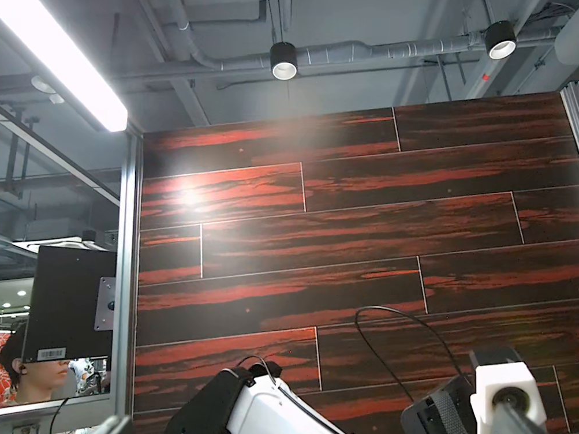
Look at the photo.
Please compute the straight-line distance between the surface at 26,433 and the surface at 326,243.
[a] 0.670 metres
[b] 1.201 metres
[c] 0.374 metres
a
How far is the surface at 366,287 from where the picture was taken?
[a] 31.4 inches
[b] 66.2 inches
a
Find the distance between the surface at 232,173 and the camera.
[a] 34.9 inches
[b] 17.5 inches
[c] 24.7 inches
a
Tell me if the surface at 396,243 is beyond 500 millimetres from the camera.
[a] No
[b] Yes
b
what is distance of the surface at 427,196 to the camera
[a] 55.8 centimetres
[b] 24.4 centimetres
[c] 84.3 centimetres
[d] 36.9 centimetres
c
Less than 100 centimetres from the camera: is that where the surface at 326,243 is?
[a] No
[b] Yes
b
